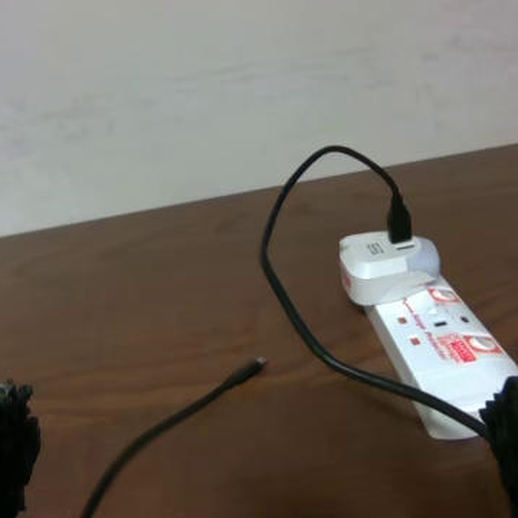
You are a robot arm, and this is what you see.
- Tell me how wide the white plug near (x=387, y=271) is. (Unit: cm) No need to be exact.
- 7 cm
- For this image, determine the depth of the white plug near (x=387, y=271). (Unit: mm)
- 330 mm
